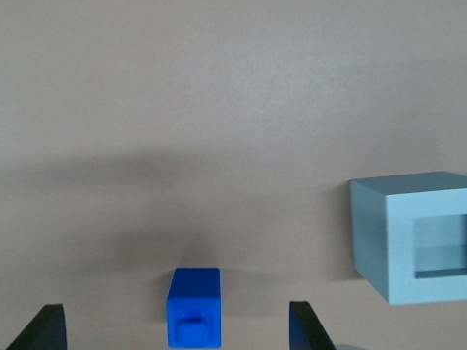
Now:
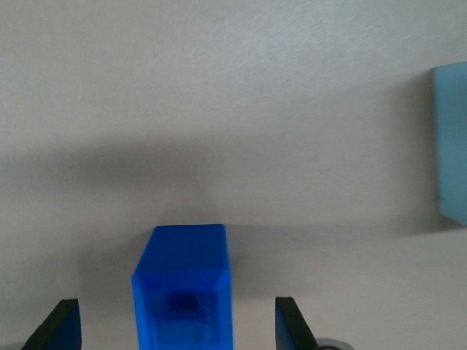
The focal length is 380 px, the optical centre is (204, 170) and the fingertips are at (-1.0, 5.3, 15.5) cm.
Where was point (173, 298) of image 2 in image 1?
[189, 313]
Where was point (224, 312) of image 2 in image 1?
[216, 319]
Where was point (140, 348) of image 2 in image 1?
[168, 340]
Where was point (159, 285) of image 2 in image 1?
[183, 303]
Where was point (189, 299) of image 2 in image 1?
[199, 311]
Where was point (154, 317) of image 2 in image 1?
[178, 322]
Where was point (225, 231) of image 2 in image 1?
[219, 273]
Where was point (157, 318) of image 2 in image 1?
[179, 322]
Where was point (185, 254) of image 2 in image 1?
[196, 286]
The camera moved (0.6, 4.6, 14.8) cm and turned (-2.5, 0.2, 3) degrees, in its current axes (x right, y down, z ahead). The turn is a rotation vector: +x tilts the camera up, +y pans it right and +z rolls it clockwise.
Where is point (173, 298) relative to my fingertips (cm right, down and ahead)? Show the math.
Match in image 1: (189, 313)
Lens distortion: small
Without the rotation = (189, 313) rotated by (2.5, -0.2, -3) degrees = (195, 295)
Disparity in x = 195 - 173 = 22 px
Pixels from centre = 195 - 204 = -9 px
Depth = (focal length · move right - pixels from centre · move ahead) / disparity = (380 · 0.6 - (-9) · 14.8) / 22 = (228 - (-133.2)) / 22 = 361.2 / 22 = 16.4 cm
Right of the camera = (x - centre x) · depth / focal length = (173 - 204) · 16.4 / 380 = -1.3 cm
Down from the camera = (y - centre y) · depth / focal length = (298 - 170) · 16.4 / 380 = 5.5 cm
From the fingertips = (right, down, depth) - fingertips = (-1.3, 5.5, 16.4) - (-1.0, 5.3, 15.5) = (-0.3, 0.2, 0.9) cm
Between the fingers? maybe
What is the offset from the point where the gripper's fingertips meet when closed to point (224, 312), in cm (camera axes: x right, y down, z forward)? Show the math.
Match in image 1: (216, 319)
Lens distortion: small, but the shift is too small to rely on once the turn is undone
Depth ≈ 17.0 cm
Right of the camera = (x - centre x) · depth / focal length = (224 - 204) · 17.0 / 380 = 0.9 cm
Down from the camera = (y - centre y) · depth / focal length = (312 - 170) · 17.0 / 380 = 6.4 cm
From the fingertips = (right, down, depth) - fingertips = (0.9, 6.4, 17.0) - (-1.0, 5.3, 15.5) = (1.9, 1.1, 1.5) cm
Between the fingers? maybe
